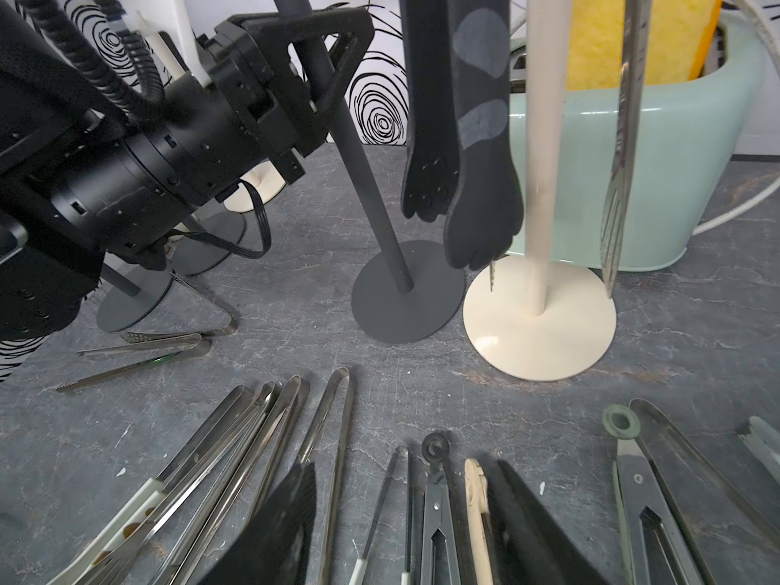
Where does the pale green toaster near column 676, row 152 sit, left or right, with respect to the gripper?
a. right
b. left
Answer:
a
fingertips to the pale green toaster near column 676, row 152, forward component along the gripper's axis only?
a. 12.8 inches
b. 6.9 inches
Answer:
b
